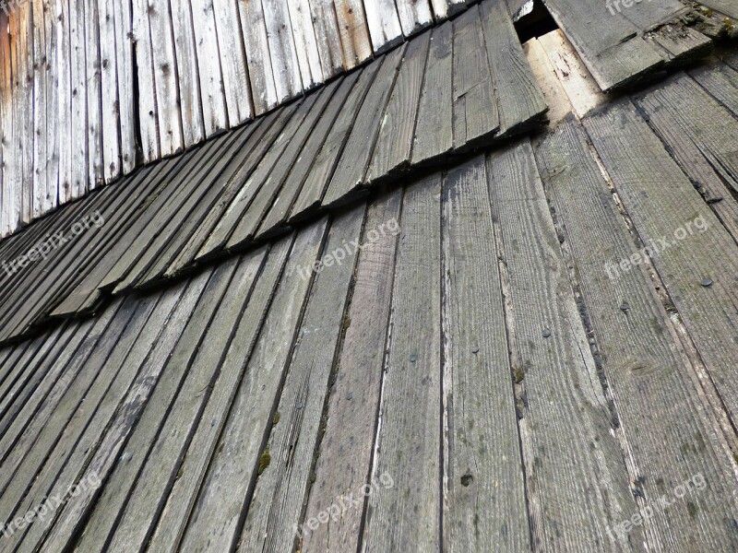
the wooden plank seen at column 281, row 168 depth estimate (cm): 173
